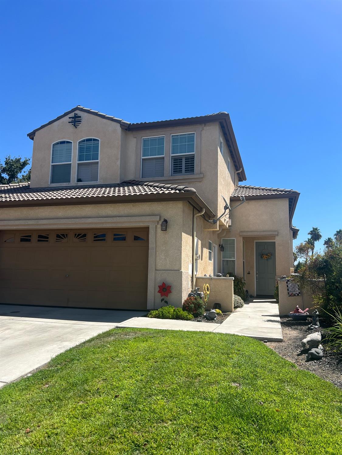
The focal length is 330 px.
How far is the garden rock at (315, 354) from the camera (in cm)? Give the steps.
Edges: (306, 355), (323, 355)
Real span ≈ 27.5 cm
Span in pixels = 323 − 306 = 17 px
Distance = focal length × real span / span in pixels = 330 × 27.5 / 17 = 533.8 cm
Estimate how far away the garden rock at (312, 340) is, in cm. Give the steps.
Edges: (301, 341), (321, 341)
Real span ≈ 34.7 cm
Span in pixels = 321 − 301 = 20 px
Distance = focal length × real span / span in pixels = 330 × 34.7 / 20 = 572.6 cm
